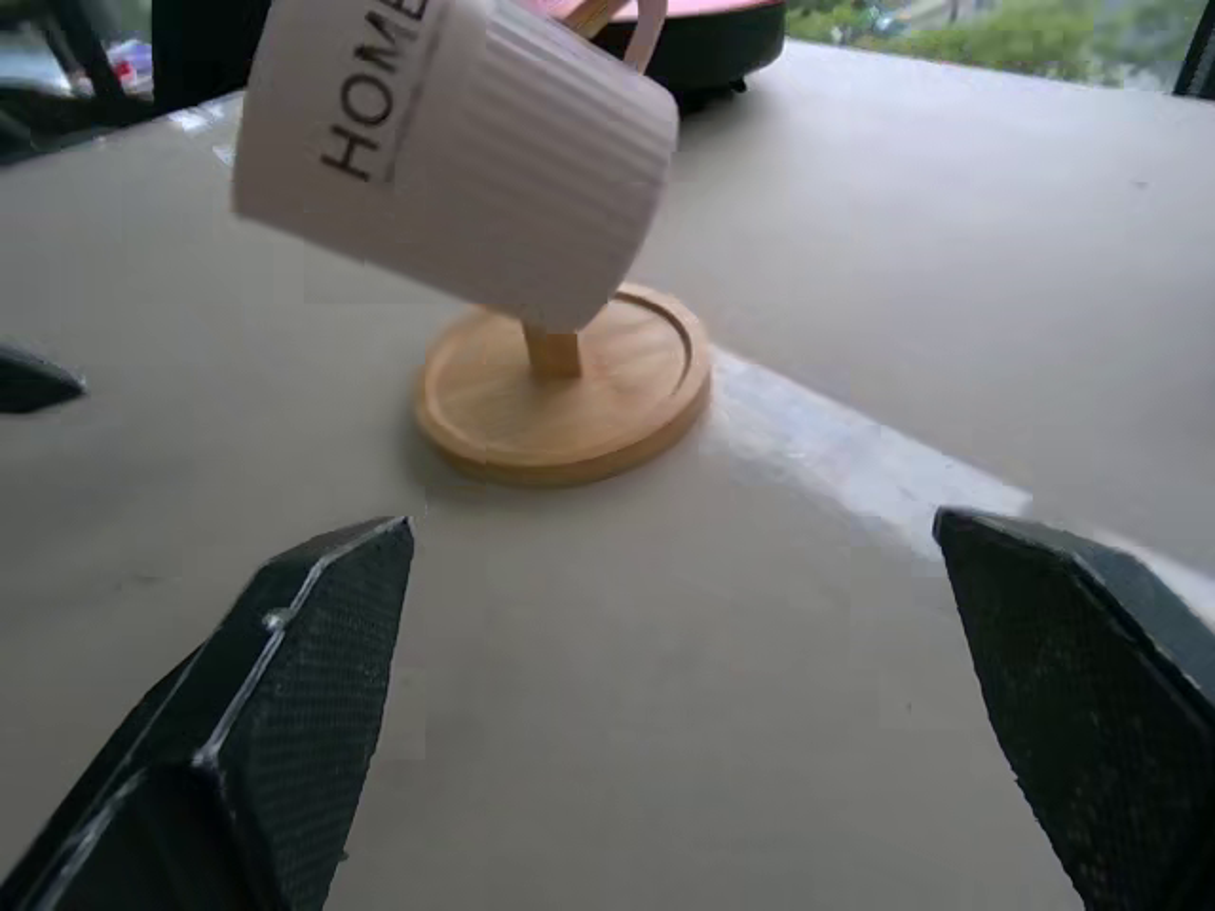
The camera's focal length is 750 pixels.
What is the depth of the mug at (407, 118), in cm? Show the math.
True size ≈ 10.1 cm
Opposite edges: (256, 61), (653, 212)
Size in the image = sqrt((653 - 256)^2 + (212 - 61)^2) = 425 px
Depth = focal length * true size / size in the image = 750 * 10.1 / 425 = 17.8 cm
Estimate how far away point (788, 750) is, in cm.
17.4
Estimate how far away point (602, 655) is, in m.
0.20
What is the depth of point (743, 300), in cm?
33.2
